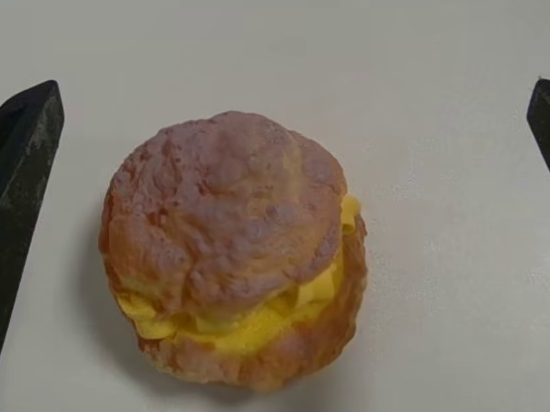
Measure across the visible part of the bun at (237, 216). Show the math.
Physical size ≈ 7.0 cm
Edge pixels: (216, 381), (251, 114)
Apparent size = sqrt((251 - 216)^2 + (381 - 114)^2) = 269 px
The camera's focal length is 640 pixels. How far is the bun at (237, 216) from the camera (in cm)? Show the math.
Depth = focal length * physical size / apparent size = 640 * 7.0 / 269 = 16.7 cm
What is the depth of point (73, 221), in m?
0.217
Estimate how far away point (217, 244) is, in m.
0.153
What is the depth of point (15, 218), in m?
0.098
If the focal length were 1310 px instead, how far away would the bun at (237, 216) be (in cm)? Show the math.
Depth = focal length * physical size / apparent size = 1310 * 7.0 / 269 = 34.1 cm
